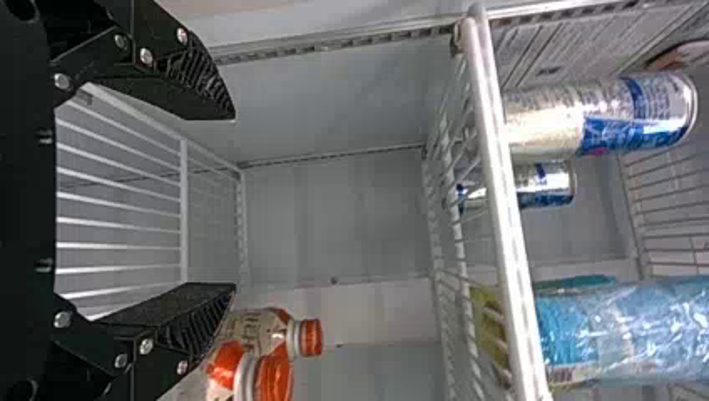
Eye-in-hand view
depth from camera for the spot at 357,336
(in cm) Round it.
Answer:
approximately 51 cm
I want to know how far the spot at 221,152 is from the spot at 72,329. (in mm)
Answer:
approximately 421 mm
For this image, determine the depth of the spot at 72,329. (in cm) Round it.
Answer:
approximately 9 cm
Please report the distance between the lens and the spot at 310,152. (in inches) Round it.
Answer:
approximately 20 in
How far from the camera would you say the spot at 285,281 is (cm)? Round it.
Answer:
approximately 55 cm
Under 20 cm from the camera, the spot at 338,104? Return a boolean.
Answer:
false
